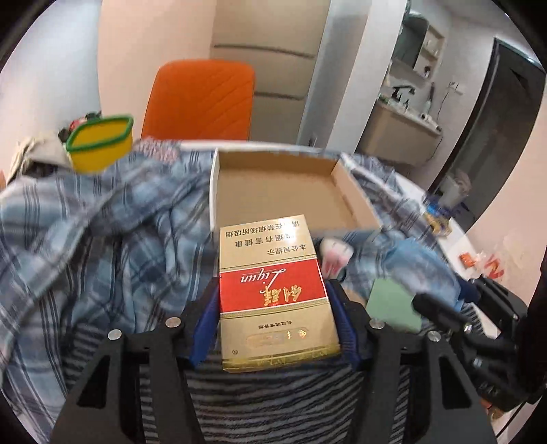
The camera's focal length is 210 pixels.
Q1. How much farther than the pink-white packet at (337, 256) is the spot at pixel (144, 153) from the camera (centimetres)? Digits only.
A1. 6.6

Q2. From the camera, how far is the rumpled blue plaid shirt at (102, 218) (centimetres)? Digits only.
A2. 16.4

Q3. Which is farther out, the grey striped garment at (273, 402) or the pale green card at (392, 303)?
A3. pale green card

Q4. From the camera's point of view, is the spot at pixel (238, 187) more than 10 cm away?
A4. yep

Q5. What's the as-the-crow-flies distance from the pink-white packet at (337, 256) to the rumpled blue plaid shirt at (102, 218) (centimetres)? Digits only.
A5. 27.1

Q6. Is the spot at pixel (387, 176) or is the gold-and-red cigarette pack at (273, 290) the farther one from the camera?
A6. spot at pixel (387, 176)

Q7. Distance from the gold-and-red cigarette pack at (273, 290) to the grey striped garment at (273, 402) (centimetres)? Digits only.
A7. 13.5

